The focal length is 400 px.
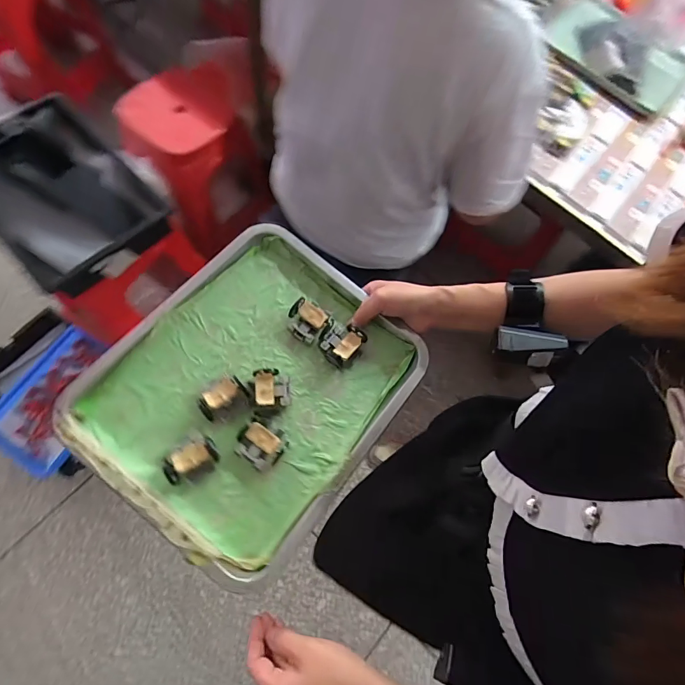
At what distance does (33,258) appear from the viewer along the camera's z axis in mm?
895

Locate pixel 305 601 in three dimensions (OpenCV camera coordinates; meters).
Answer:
(-0.112, 0.790, 1.207)

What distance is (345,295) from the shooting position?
1.534 feet

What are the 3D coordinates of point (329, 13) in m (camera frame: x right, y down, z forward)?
(-0.018, -0.453, 0.545)

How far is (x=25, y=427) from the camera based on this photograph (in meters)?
1.182

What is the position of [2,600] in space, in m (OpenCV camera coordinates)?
(-0.967, 0.735, 1.126)

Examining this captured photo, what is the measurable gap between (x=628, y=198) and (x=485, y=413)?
0.654 meters

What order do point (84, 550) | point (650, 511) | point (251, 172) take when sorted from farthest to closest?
point (251, 172) → point (84, 550) → point (650, 511)

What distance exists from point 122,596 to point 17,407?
638mm

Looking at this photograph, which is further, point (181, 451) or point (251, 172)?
point (251, 172)

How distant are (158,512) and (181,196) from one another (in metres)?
1.095

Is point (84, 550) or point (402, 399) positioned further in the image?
point (84, 550)

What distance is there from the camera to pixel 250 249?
0.469m

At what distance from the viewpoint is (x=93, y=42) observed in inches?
71.09

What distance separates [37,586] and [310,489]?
1.278 m

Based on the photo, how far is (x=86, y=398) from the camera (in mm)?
386

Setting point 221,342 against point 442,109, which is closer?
point 221,342

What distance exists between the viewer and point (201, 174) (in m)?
1.168

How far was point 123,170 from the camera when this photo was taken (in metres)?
0.951

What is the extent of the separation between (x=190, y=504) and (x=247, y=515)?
0.179 feet

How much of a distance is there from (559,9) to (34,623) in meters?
2.207

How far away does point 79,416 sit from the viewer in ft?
1.245

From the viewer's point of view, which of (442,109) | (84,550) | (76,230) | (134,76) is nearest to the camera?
(442,109)
